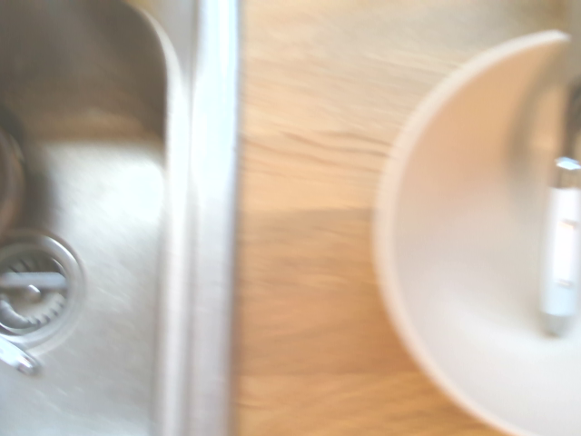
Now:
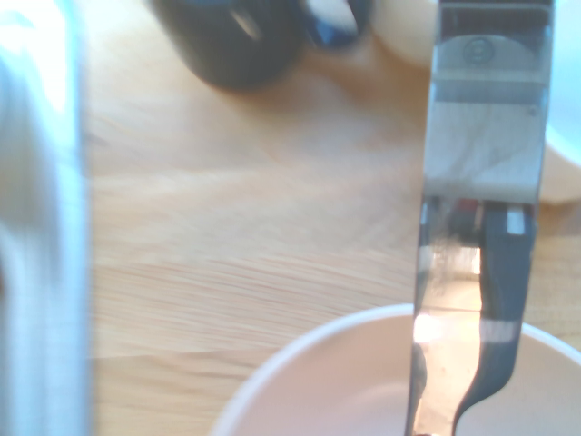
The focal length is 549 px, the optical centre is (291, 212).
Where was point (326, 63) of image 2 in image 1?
out of view
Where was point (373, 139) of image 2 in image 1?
out of view
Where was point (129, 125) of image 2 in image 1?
out of view
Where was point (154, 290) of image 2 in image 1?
[295, 77]
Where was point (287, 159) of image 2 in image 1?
out of view
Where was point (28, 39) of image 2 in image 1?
out of view
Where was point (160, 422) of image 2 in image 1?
[303, 189]
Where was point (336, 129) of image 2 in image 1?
out of view
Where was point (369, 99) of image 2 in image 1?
out of view
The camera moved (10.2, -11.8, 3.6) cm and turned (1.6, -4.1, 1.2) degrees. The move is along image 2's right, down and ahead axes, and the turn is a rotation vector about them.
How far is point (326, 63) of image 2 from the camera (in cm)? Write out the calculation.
Match in image 1: out of view, so can't triangulate
Depth by eye ≈ 32.2 cm
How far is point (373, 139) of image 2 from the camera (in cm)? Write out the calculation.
Match in image 1: out of view, so can't triangulate
Depth by eye ≈ 31.4 cm
